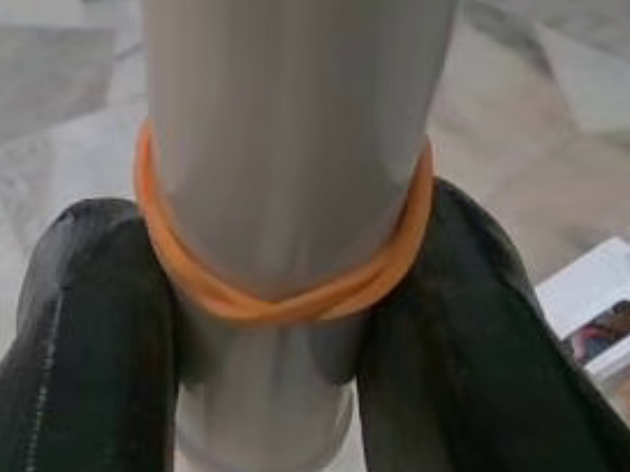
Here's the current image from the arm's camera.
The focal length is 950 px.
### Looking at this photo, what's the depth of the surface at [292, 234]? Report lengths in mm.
Roughly 70 mm

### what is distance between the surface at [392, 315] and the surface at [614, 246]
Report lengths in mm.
Roughly 1016 mm

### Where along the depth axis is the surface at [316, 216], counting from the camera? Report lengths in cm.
Roughly 6.9 cm

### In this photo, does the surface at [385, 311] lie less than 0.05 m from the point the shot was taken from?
No

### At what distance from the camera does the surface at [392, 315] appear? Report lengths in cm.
Roughly 7.8 cm

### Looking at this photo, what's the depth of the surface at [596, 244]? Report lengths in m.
Roughly 1.133 m

